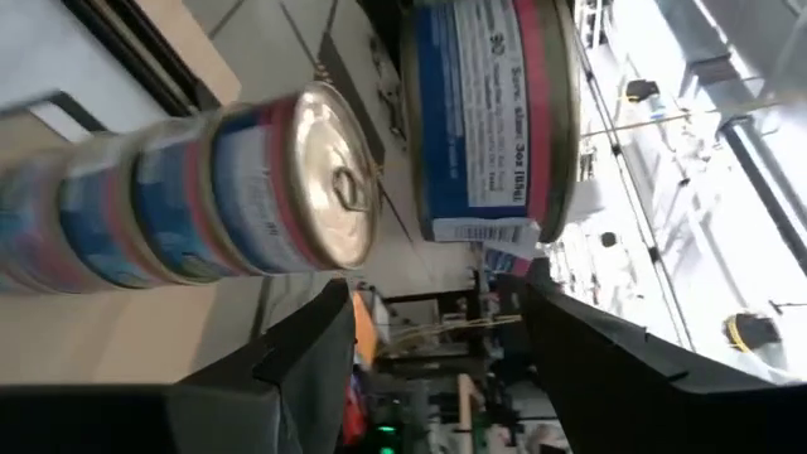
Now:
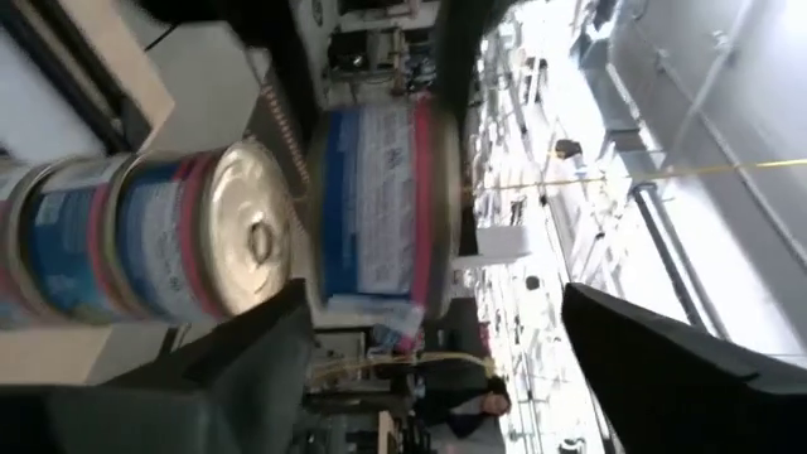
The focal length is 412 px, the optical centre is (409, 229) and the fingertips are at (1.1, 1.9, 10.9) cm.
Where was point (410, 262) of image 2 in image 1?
[525, 167]
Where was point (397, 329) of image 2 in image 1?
[511, 252]
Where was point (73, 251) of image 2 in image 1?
[176, 207]
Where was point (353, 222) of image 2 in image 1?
[458, 124]
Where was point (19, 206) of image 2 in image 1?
[127, 168]
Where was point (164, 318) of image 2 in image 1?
[265, 268]
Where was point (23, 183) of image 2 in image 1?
[125, 148]
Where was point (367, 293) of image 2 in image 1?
[478, 208]
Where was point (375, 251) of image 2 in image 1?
[485, 155]
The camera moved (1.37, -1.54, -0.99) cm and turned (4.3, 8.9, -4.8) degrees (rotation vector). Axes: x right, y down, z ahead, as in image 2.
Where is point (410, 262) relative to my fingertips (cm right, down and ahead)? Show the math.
Match in image 1: (525, 167)
Lens distortion: small
Corrected for the turn = (525, 167) rotated by (-4.3, -8.9, 4.8) degrees = (461, 207)
Disparity in y = 207 − 262 = -55 px
Pixels from centre = 207 − 229 = -22 px
Depth = (focal length × move down − pixels from centre × move ahead) / disparity = (412 × (-1.54) − (-22) × (-0.99)) / (-55) = (-634.48 − 21.78) / (-55) = -656.26 / (-55) = 11.9 cm
Right of the camera = (x − centre x) × depth / focal length = (410 − 409) × 11.9 / 412 = 0.0 cm
Down from the camera = (y − centre y) × depth / focal length = (262 − 229) × 11.9 / 412 = 1.0 cm
Offset = (right, down, depth) − fingertips = (0.0, 1.0, 11.9) − (1.1, 1.9, 10.9) = (-1.1, -0.9, 1.0) cm
Between the fingers? maybe
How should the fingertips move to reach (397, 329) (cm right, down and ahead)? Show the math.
Match in image 1: (511, 252)
Lens distortion: small
Corrected for the turn = (511, 252) rotated by (-4.3, -8.9, 4.8) degrees = (442, 288)
Disparity in x = 442 − 397 = 45 px
Pixels from centre = 442 − 409 = 33 px
Depth = (focal length × move right − pixels from centre × move ahead) / disparity = (412 × 1.37 − 33 × (-0.99)) / 45 = (564.44 − (-32.67)) / 45 = 597.11 / 45 = 13.3 cm
Right of the camera = (x − centre x) × depth / focal length = (397 − 409) × 13.3 / 412 = -0.4 cm
Down from the camera = (y − centre y) × depth / focal length = (329 − 229) × 13.3 / 412 = 3.2 cm
Offset = (right, down, depth) − fingertips = (-0.4, 3.2, 13.3) − (1.1, 1.9, 10.9) = (-1.5, 1.3, 2.4) cm
Between the fingers? no
